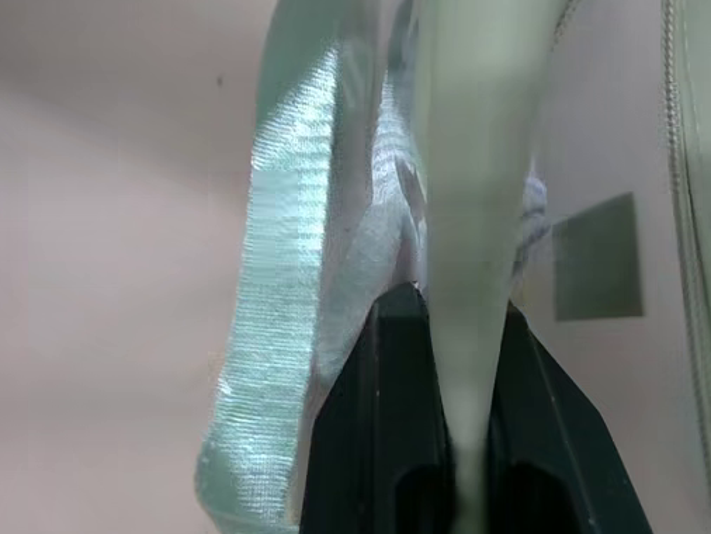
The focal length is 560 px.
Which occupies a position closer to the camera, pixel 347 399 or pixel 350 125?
pixel 347 399

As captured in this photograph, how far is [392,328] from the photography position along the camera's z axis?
7.0 cm

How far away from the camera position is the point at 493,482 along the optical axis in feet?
0.20

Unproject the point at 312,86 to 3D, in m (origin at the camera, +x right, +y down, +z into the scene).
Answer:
(-0.008, -0.033, 0.099)

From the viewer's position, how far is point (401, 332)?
7.0 centimetres

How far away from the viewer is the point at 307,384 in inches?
3.75

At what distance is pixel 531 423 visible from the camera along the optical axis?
62 millimetres

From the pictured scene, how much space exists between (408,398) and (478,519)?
1.7 centimetres

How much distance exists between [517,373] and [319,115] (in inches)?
2.24

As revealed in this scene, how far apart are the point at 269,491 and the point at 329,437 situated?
36 millimetres

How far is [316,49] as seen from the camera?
10.0 cm

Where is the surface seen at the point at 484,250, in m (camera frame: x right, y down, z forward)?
(0.016, -0.002, 0.067)

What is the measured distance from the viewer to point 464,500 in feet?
0.21

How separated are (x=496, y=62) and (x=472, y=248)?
2.2 cm

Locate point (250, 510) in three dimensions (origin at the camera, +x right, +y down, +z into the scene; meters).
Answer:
(-0.017, 0.040, 0.093)

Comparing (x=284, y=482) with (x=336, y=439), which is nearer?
(x=336, y=439)

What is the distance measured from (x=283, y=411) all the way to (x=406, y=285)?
3.4cm

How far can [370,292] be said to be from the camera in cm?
10.0

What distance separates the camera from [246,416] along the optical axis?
0.10m

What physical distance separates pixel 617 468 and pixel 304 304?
0.06m

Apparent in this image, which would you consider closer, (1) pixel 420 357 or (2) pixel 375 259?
(1) pixel 420 357
